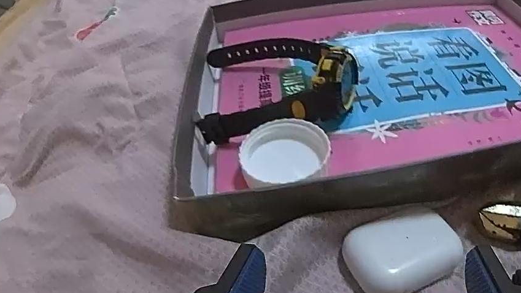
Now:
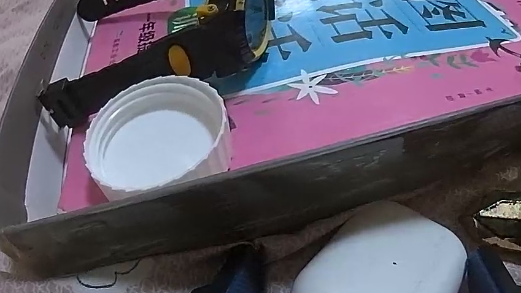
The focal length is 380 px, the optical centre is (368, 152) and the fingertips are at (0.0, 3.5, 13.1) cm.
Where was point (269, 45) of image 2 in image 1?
[354, 101]
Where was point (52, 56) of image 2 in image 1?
[196, 93]
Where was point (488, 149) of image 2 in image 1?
[494, 178]
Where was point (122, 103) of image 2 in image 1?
[261, 132]
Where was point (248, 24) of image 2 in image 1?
[343, 91]
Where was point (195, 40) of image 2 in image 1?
[310, 99]
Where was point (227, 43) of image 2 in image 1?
[329, 101]
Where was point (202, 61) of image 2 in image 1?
[313, 111]
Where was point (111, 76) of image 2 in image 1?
[251, 115]
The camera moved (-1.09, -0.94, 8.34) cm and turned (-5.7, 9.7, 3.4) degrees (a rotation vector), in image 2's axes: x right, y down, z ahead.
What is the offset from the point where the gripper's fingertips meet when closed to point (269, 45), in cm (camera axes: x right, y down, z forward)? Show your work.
Match in image 1: (354, 101)
Lens distortion: too large to triangulate
Estimated depth ≈ 16.3 cm
Right of the camera ≈ -4.5 cm
Down from the camera ≈ -4.8 cm
From the fingertips = (right, down, depth) - fingertips = (-4.5, -4.8, 16.3) - (0.0, 3.5, 13.1) = (-4.5, -8.3, 3.2) cm
If I closed now, would that point be between the fingertips? no
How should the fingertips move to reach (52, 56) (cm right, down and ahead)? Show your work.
Match in image 1: (196, 93)
Lens distortion: too large to triangulate
Estimated depth ≈ 12.7 cm
Right of the camera ≈ -14.8 cm
Down from the camera ≈ -4.5 cm
From the fingertips = (right, down, depth) - fingertips = (-14.8, -4.5, 12.7) - (0.0, 3.5, 13.1) = (-14.8, -8.0, -0.4) cm
If I closed now, would that point be between the fingertips? no
